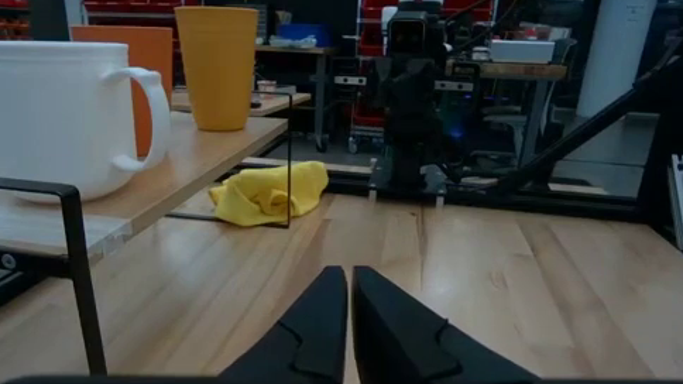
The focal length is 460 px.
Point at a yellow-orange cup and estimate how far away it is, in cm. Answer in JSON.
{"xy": [218, 30], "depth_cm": 46.2}
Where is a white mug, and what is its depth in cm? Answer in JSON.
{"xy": [51, 86], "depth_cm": 24.3}
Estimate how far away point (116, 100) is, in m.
0.263
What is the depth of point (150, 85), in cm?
25.3
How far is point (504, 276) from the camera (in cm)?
52.6
